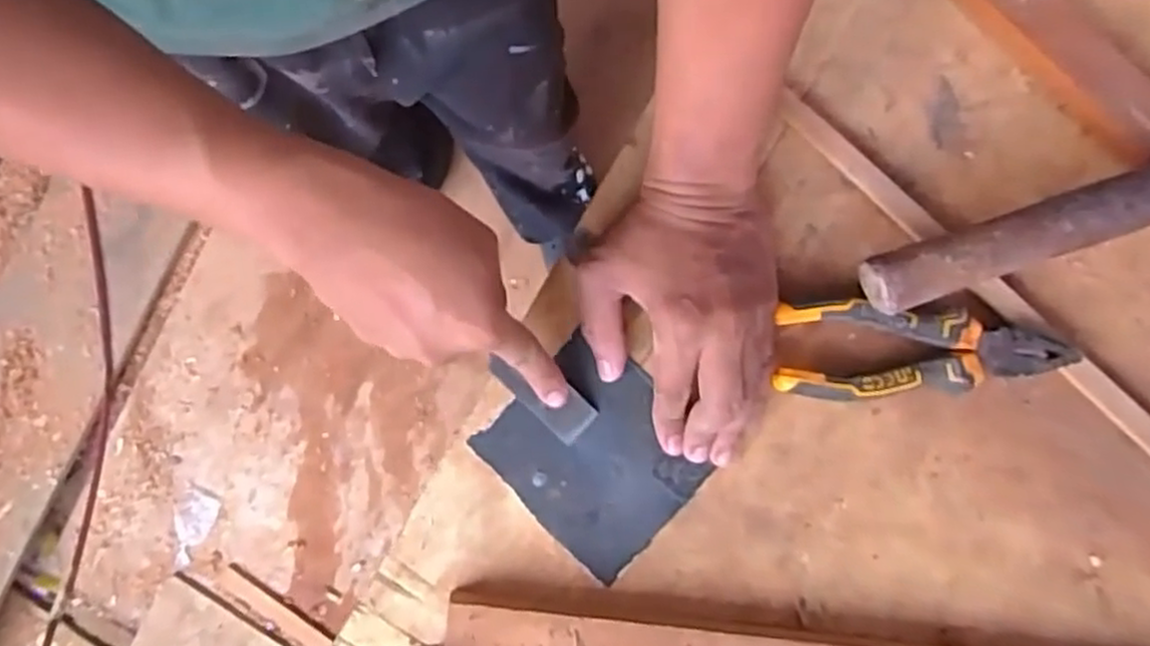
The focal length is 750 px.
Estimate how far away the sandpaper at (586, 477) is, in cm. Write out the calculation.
Edge pixels: (513, 401), (653, 540)
Physical size across the view ≈ 11.4 cm
Apparent size = sqrt((653 - 513)^2 + (540 - 401)^2) = 197 px
Distance from the camera = focal length * physical size / apparent size = 750 * 11.4 / 197 = 43.4 cm
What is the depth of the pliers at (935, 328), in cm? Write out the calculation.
Edge pixels: (779, 367), (1062, 367)
Physical size across the view ≈ 15.9 cm
Apparent size = 1062 - 779 = 283 px
Distance from the camera = focal length * physical size / apparent size = 750 * 15.9 / 283 = 42.1 cm
